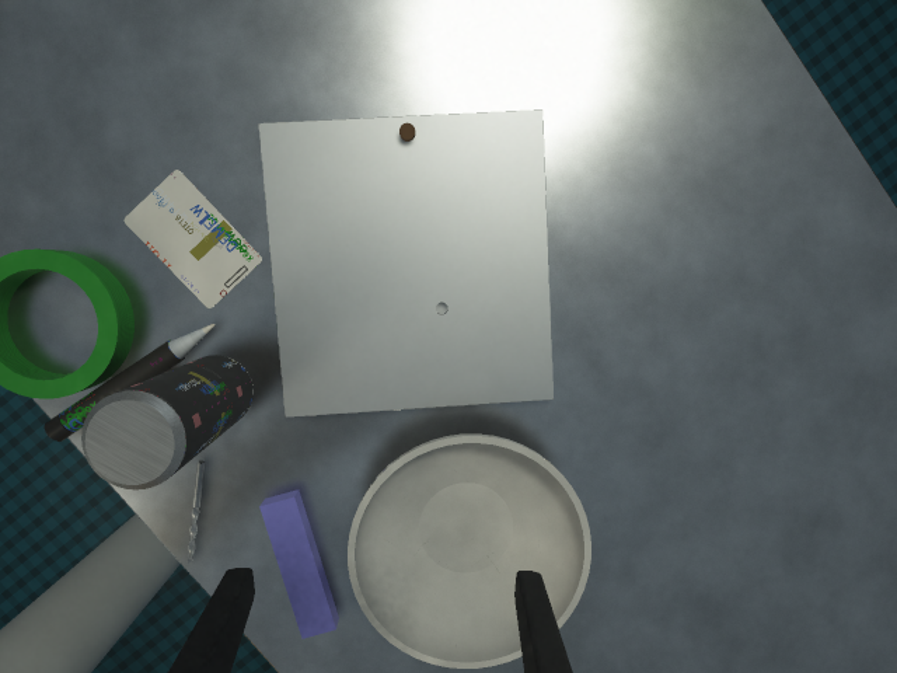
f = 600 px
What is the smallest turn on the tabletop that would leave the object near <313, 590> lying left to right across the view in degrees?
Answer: 75
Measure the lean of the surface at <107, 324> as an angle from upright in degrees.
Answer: 90
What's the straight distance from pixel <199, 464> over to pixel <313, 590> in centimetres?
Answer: 12.6
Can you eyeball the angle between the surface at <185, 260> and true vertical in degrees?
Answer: 90
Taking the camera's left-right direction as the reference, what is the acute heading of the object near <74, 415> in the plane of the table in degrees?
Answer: 33
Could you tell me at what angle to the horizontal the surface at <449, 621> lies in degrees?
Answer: 40
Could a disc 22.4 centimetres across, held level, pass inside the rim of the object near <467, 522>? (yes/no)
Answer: No
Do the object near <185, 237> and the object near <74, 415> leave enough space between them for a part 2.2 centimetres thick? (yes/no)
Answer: No
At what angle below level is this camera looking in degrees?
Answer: 83
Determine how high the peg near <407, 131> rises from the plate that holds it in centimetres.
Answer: 0.7
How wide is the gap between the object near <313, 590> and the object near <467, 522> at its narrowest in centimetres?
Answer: 3.7
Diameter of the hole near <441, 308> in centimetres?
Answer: 0.9
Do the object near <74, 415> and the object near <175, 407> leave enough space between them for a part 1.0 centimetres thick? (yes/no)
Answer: No
